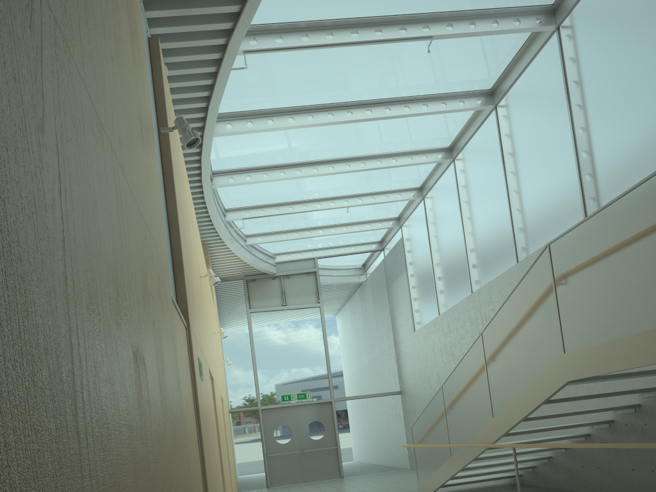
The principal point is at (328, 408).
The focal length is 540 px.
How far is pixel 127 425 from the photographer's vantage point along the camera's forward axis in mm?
1292

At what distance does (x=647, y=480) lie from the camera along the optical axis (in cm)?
615

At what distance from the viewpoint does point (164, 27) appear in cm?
526

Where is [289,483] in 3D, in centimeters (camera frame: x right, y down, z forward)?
(-101, 198, 1446)

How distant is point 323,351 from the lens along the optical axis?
583 inches

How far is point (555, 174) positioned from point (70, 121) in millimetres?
7535

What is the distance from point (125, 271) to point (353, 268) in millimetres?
14083

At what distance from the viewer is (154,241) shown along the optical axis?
224 centimetres

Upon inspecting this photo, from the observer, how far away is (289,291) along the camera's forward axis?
583 inches

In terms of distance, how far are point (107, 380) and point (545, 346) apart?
473 cm

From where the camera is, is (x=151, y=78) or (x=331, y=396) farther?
(x=331, y=396)

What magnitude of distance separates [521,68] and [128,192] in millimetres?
8014

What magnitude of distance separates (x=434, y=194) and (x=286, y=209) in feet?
10.2

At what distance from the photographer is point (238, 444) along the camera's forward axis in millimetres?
14286

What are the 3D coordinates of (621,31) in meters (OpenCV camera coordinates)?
(3.14, -4.05, 5.84)

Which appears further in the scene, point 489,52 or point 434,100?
point 434,100

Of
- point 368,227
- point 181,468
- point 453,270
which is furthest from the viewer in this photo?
point 368,227

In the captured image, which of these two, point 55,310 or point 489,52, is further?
point 489,52

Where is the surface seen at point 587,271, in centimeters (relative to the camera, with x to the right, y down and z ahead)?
(210, -111, 440)

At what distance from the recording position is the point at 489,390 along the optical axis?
634 centimetres

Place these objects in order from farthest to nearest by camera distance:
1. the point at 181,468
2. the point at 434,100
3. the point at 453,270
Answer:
1. the point at 453,270
2. the point at 434,100
3. the point at 181,468

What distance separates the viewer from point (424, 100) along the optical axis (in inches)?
328

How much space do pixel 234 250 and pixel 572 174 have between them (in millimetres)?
7364
